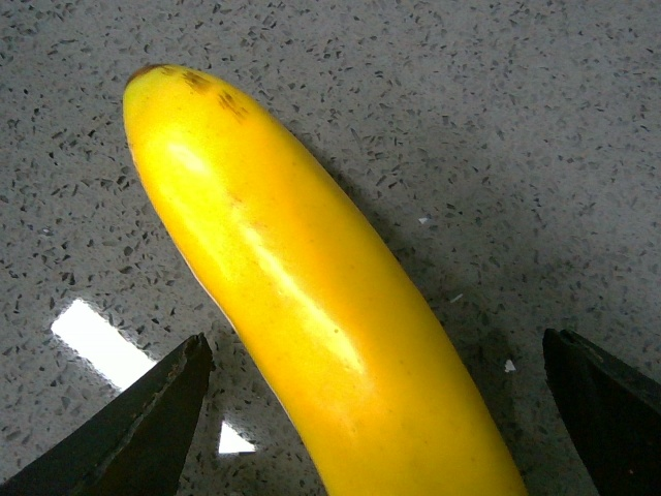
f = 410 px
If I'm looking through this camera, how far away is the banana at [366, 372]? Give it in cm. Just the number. 7.7
